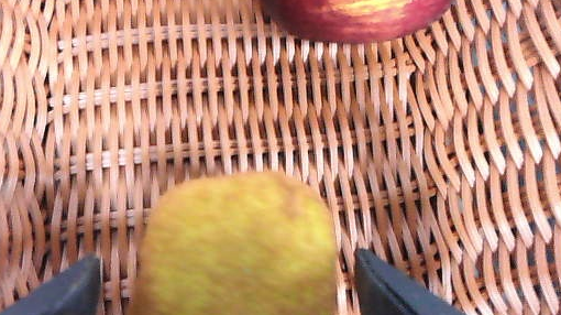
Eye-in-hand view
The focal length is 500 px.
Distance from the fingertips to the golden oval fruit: 1.4 centimetres.
